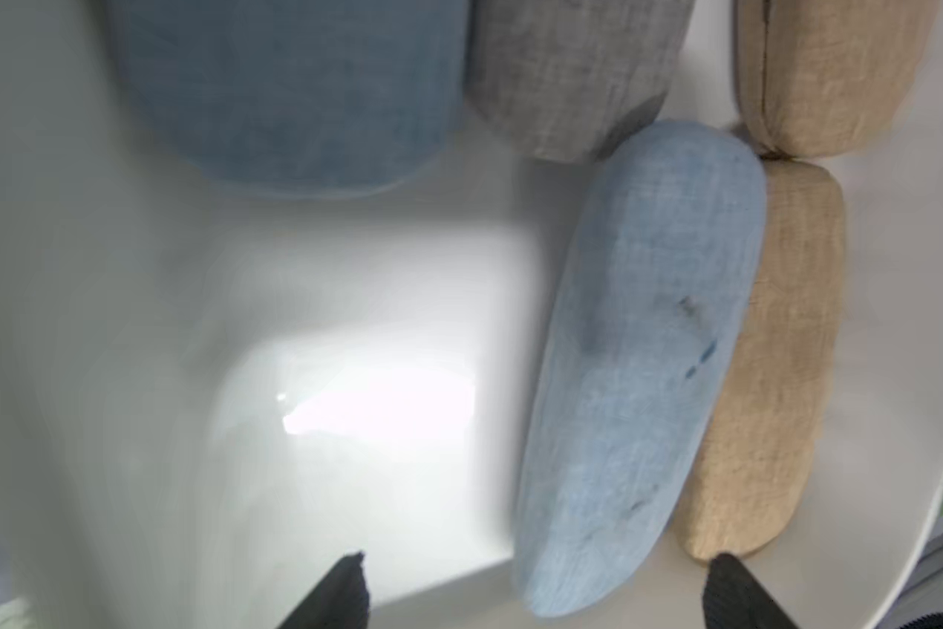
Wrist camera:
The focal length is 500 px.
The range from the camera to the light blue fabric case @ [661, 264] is 12.3 centimeters.
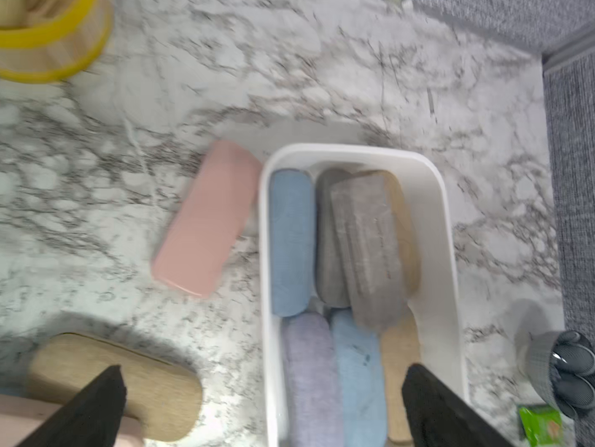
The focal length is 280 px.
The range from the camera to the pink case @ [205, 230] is 29.8 centimeters.
